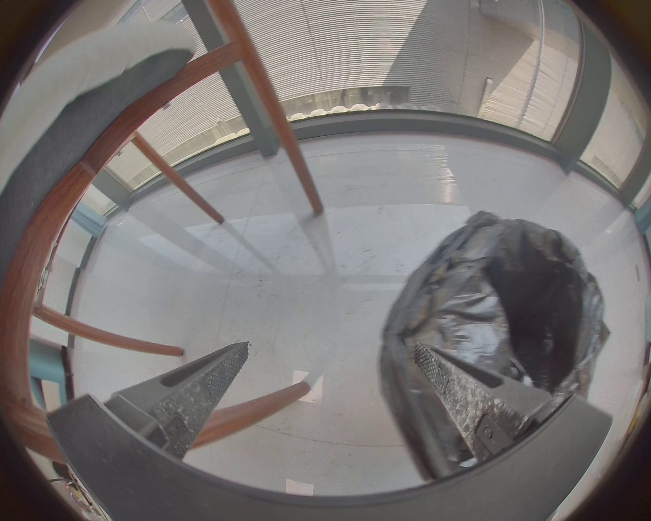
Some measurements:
Say the depth of point 458,184. Tell me briefly.
Around 45.3 cm.
point 267,385 or point 316,115 nearer to camera
Answer in a sentence.
Point 267,385 is nearer.
How far off is point 224,230 from point 267,385? Tell me briefly.
Somewhere around 46.8 cm.
Who's farther from the camera here, point 202,263 or point 229,305? Answer in a sentence.
It would be point 202,263.
Say how far point 366,120 is from point 229,305. Tell me briefly.
80.8 cm or so.
How far back from the lens is point 224,230? Tell me briefly.
Approximately 52.3 cm.
Checking: how far is point 366,120 from my camera right now? Tell me briefly.
Depth: 57.9 cm.
